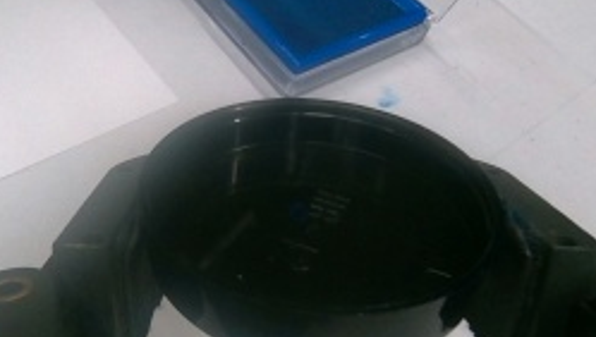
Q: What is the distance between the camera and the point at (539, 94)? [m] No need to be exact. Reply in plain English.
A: The distance between the lens and the point at (539, 94) is 0.26 m.
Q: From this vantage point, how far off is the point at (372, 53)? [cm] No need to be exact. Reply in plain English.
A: The z-distance from the camera to the point at (372, 53) is 23 cm.
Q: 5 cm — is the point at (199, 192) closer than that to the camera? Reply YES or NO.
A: NO
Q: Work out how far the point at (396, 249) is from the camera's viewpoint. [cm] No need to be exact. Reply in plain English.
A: The point at (396, 249) lies at roughly 10 cm from the camera.
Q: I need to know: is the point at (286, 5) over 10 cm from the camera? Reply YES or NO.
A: YES
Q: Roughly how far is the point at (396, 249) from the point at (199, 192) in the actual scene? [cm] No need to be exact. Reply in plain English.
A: In the real scene, the point at (396, 249) and the point at (199, 192) are separated by 4 cm, point to point.
